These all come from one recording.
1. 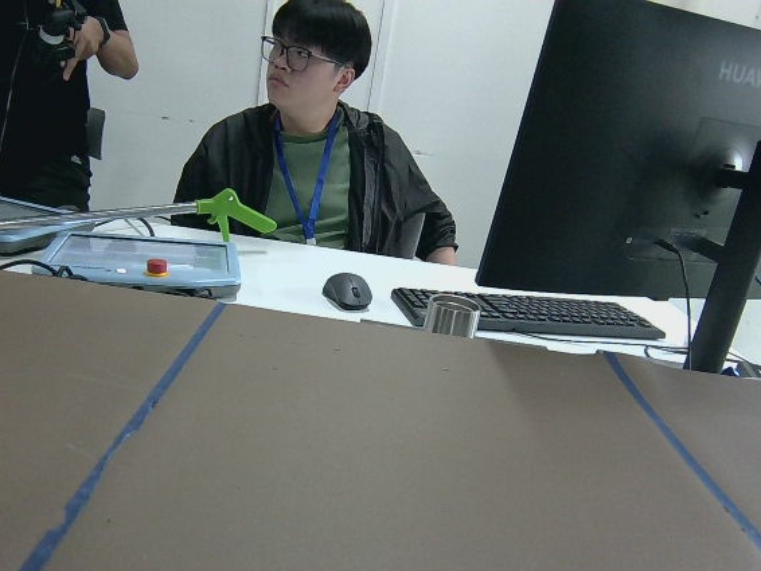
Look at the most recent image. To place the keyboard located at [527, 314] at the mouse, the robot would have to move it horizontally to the left in the image.
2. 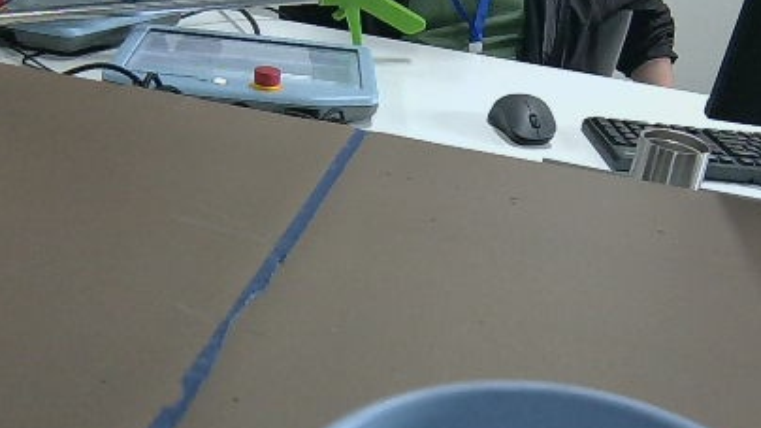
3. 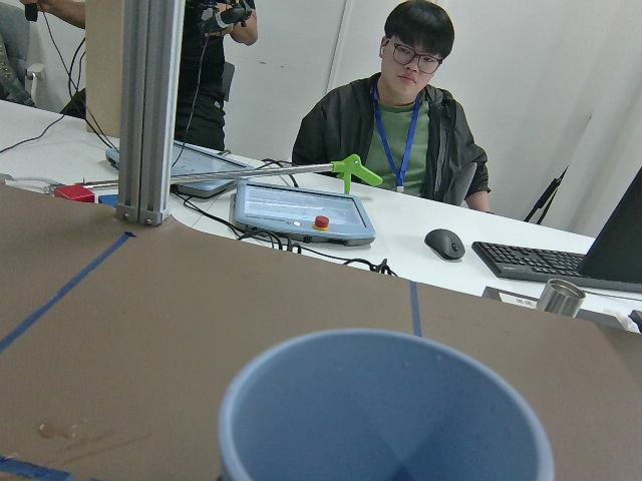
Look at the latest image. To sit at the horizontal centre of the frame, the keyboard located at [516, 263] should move left.
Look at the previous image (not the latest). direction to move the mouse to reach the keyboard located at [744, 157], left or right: right
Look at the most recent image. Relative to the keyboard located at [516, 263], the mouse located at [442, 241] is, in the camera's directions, 15.9 cm left, 4.9 cm up and 1.0 cm forward.
